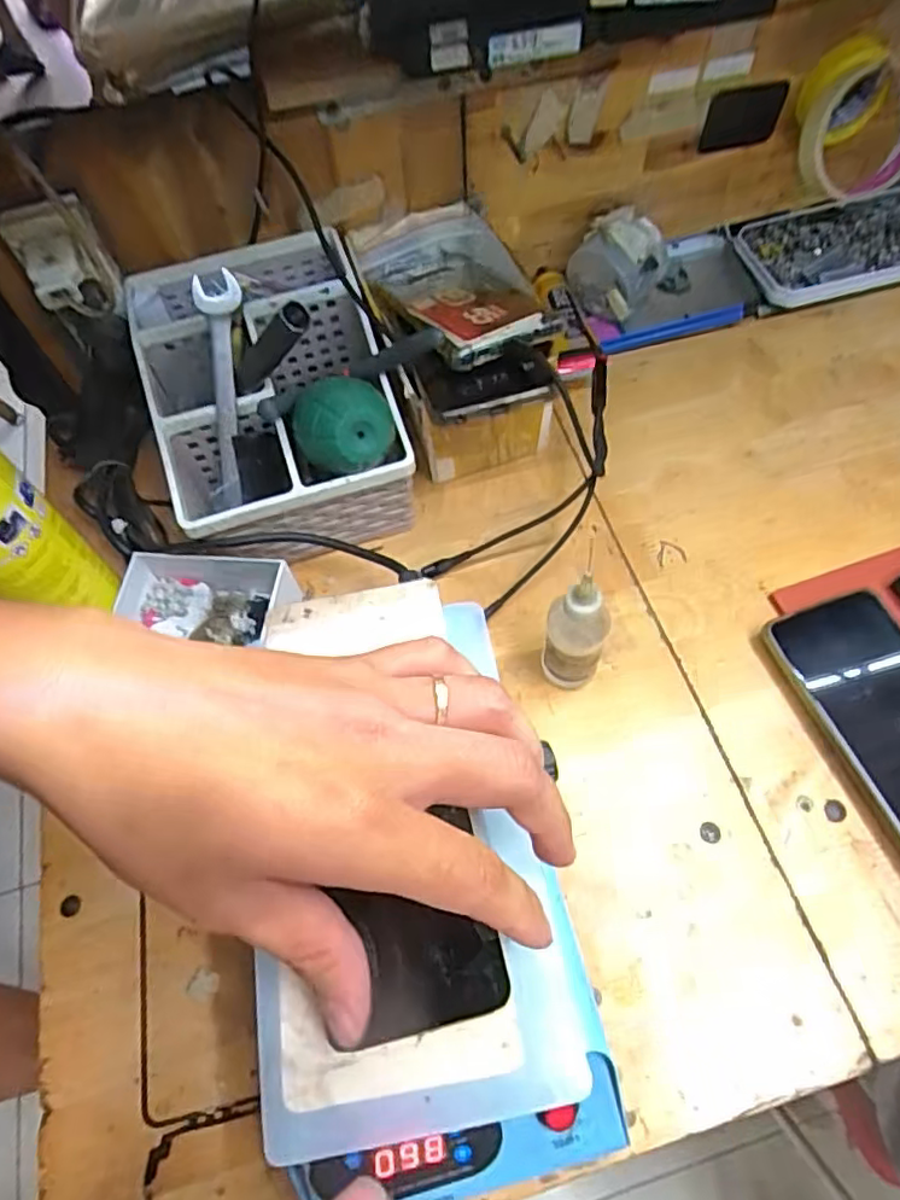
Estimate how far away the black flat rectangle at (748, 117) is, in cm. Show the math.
Opposite edges: (697, 151), (789, 81)
True span ≈ 8.5 cm
Apparent span = sqrt((789 - 697)^2 + (151 - 81)^2) = 116 px
Focal length ≈ 680 px
Depth = focal length * true span / apparent span = 680 * 8.5 / 116 = 49.8 cm
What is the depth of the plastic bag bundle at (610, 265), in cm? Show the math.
Opposite edges: (649, 219), (584, 310)
True span ≈ 8.9 cm
Apparent span = sqrt((649 - 584)^2 + (310 - 219)^2) = 112 px
Depth = focal length * true span / apparent span = 680 * 8.9 / 112 = 54.0 cm
